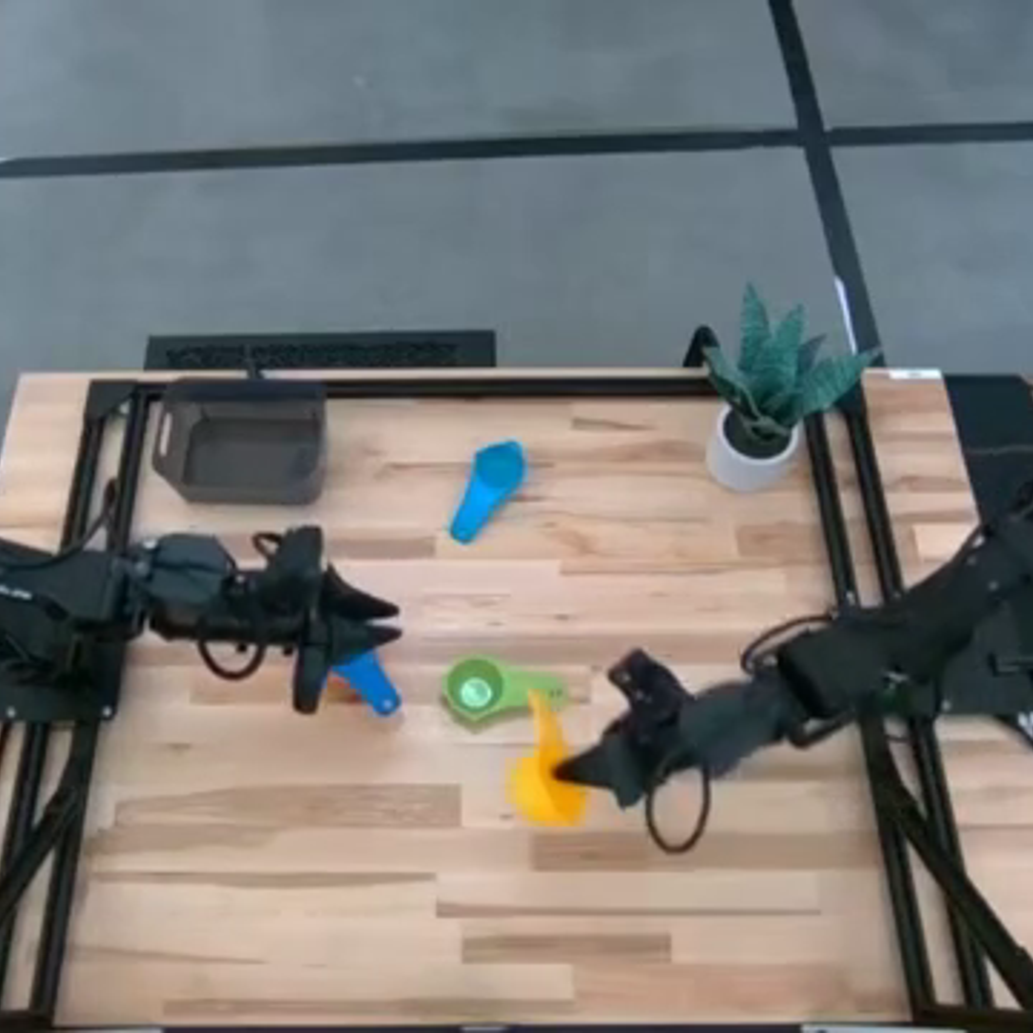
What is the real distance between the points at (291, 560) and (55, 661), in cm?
30.5
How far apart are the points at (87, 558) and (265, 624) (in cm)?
15.8
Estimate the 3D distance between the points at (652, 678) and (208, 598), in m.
0.371
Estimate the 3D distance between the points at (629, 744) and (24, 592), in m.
0.506
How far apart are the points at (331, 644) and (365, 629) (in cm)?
4.1
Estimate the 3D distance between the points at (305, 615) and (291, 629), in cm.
2.7
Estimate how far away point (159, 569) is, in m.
0.718
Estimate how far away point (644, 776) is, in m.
0.738
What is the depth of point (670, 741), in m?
0.779
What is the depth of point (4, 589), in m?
0.741
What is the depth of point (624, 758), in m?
0.728
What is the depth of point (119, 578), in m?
0.778
